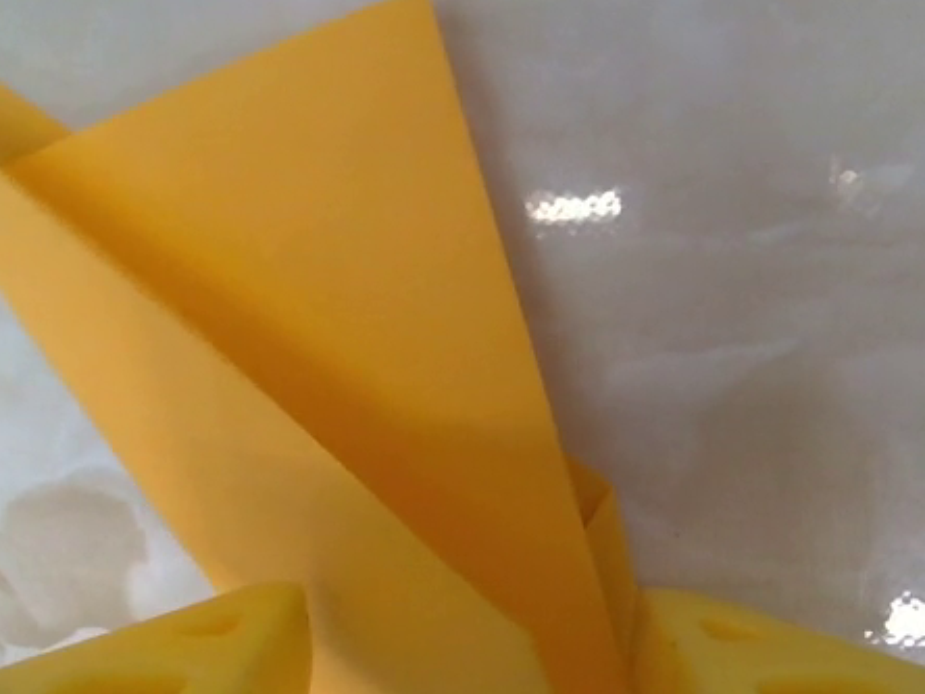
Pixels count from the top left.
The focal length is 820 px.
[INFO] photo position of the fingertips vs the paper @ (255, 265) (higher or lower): Lower.
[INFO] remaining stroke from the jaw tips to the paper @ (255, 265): 19 mm.
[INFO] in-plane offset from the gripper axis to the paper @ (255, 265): Left 25 mm; up 37 mm.
